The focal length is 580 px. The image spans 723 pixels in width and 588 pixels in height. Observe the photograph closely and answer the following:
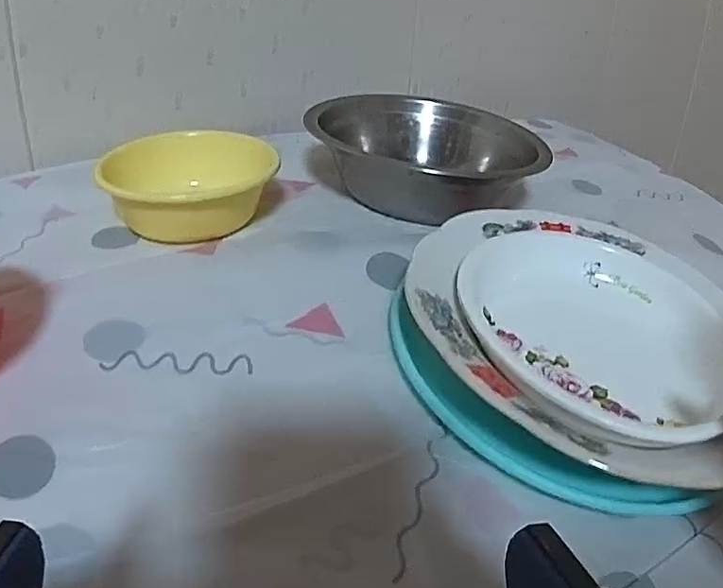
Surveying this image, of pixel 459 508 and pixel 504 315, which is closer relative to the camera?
pixel 459 508

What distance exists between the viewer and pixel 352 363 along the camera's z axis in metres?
0.259

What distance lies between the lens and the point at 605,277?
0.313 metres

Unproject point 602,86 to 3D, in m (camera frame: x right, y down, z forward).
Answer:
(0.378, -0.322, 0.800)

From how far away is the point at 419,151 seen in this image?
0.449 m

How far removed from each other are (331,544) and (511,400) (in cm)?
8.0

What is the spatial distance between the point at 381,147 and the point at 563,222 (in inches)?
6.68

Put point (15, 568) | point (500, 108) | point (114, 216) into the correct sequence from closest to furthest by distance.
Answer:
point (15, 568), point (114, 216), point (500, 108)

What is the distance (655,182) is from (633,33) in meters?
0.439

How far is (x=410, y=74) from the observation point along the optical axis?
0.597 m

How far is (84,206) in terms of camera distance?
372 mm

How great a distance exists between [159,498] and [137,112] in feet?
1.215

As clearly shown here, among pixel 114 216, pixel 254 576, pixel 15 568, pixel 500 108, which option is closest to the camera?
pixel 15 568

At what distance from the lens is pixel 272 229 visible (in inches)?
14.08

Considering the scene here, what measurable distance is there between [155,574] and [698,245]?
0.449m

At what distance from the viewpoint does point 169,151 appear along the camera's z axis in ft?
1.264

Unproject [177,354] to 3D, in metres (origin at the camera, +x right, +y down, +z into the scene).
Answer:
(-0.083, 0.027, 0.251)

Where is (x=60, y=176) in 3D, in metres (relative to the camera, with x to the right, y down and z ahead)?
(-0.234, -0.099, 0.409)

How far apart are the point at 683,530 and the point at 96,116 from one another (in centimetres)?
48.9

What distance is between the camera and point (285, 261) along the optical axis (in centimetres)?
32.6

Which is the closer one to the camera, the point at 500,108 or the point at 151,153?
the point at 151,153

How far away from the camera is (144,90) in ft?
1.463
